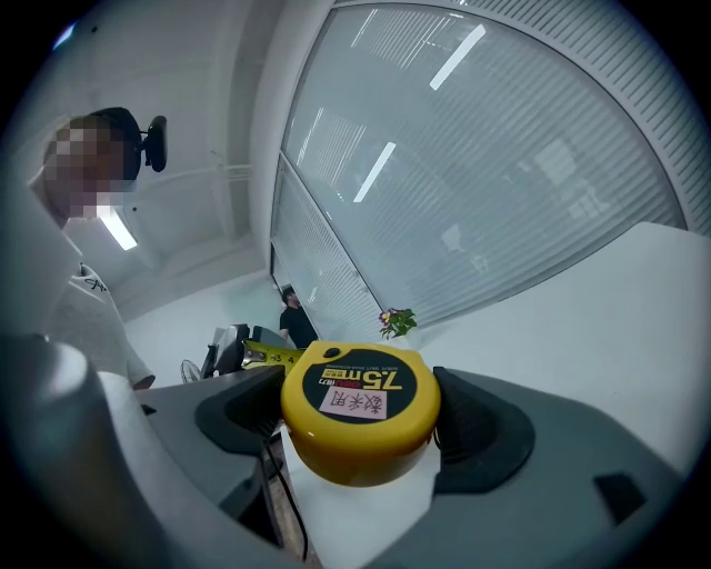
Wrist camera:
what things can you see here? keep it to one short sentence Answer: a yellow tape measure held between gripper jaws, a small bunch of flowers, two people, a fan, ceiling lights and big windows with blinds.
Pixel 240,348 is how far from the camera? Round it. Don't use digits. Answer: Twelve centimetres
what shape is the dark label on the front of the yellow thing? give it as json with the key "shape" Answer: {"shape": "round"}
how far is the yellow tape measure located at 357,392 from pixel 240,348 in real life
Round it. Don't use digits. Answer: Ten centimetres
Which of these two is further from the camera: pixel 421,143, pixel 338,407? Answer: Pixel 421,143
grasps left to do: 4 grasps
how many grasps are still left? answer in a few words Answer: 4 grasps left
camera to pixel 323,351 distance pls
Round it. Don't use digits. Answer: Ten centimetres
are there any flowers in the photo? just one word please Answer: yes
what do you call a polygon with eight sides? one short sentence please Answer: a polygon with eight sides is called an octagon.
